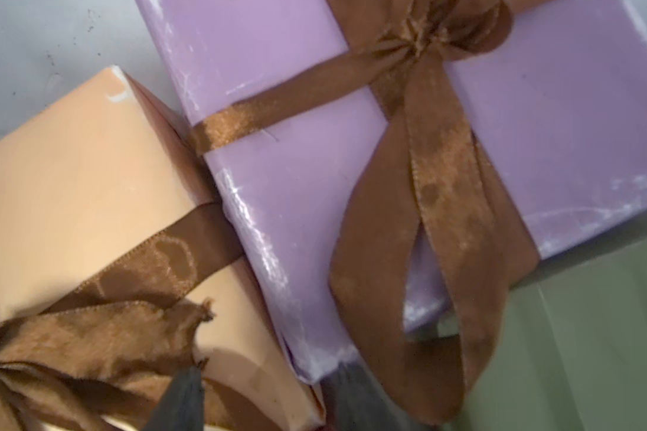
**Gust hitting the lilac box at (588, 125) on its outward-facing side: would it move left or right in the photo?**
Left.

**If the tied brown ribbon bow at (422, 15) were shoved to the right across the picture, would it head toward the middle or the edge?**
The edge.

